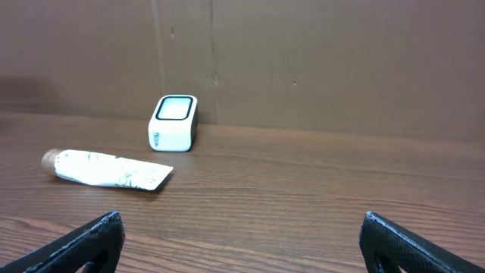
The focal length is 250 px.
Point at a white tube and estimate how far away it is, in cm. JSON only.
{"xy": [95, 169], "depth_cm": 40.2}
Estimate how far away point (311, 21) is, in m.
0.53
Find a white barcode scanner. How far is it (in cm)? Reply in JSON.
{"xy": [172, 125], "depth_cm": 50.7}
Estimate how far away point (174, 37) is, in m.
0.59
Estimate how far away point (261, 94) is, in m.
0.61
